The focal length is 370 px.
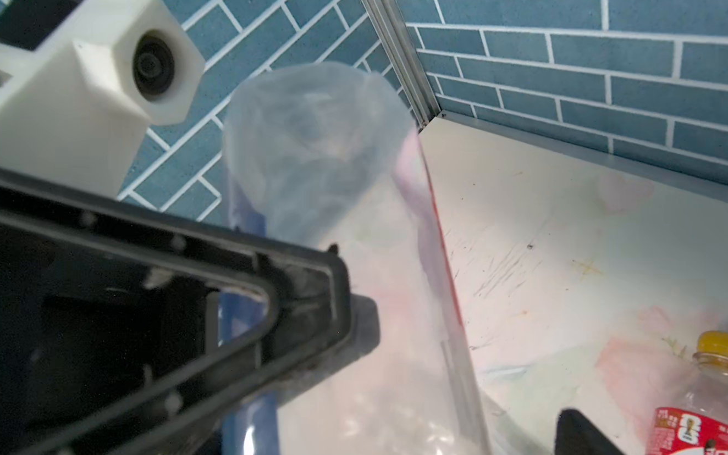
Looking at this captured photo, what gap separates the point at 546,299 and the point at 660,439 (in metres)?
0.145

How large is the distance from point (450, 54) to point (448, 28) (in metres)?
0.041

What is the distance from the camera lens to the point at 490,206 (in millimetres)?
449

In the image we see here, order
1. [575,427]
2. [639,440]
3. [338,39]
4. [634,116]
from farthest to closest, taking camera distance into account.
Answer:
1. [338,39]
2. [634,116]
3. [639,440]
4. [575,427]

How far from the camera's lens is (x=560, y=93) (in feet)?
1.379

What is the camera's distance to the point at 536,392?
0.314 metres

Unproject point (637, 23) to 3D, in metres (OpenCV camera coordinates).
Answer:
(0.240, -0.168, 0.300)

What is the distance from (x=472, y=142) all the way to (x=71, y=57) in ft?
1.612

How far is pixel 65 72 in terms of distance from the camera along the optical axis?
0.350 feet

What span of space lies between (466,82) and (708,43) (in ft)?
0.994

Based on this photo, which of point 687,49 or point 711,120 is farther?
point 711,120

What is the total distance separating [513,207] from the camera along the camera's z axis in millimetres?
431

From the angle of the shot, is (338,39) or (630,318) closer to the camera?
(630,318)

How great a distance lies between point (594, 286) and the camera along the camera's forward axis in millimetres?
336

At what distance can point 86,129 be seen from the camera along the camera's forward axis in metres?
0.116

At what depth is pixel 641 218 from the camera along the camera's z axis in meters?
0.346

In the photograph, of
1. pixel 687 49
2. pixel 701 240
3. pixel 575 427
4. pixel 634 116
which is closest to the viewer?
pixel 575 427

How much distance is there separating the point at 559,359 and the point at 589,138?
10.55 inches

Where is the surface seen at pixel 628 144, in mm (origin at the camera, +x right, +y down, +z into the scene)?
(306, -90, 399)

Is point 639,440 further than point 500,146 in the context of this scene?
No

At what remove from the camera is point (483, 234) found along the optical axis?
43.1cm

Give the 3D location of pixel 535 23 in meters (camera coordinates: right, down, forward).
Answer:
(0.186, -0.205, 0.378)

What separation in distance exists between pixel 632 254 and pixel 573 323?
0.087 m
